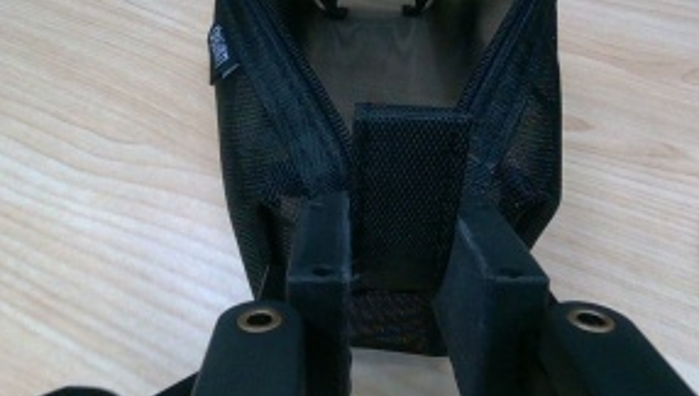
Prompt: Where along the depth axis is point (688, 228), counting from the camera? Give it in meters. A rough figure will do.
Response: 0.18 m.

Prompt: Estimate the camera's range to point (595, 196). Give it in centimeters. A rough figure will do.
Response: 19 cm.

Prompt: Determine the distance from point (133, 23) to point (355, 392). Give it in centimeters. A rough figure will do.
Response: 22 cm.

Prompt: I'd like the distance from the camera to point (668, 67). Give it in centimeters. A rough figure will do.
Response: 25 cm.

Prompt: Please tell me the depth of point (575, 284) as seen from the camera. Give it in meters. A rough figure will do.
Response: 0.17 m.

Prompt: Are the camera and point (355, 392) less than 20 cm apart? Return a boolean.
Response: True

